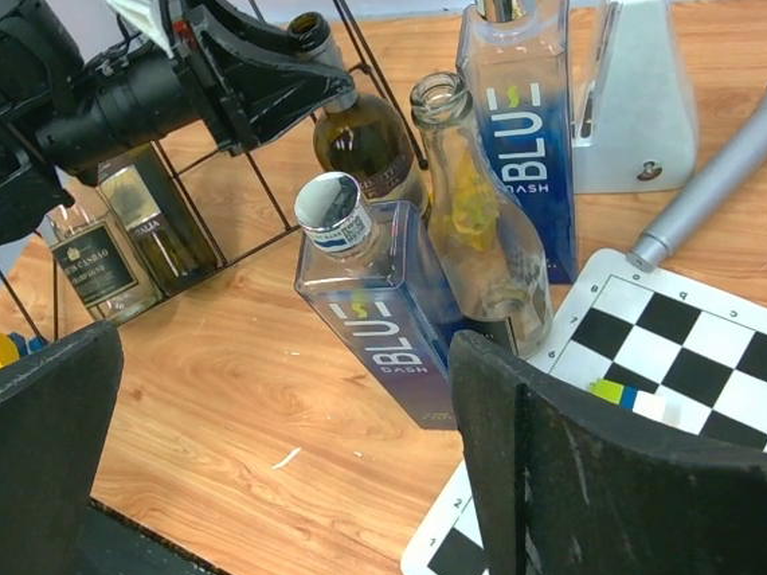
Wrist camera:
(1) Lateral shift needed to align the end effector with the blue bottle located at [371, 282]?
[1] 4 cm left
[2] 4 cm right
Solution: [2]
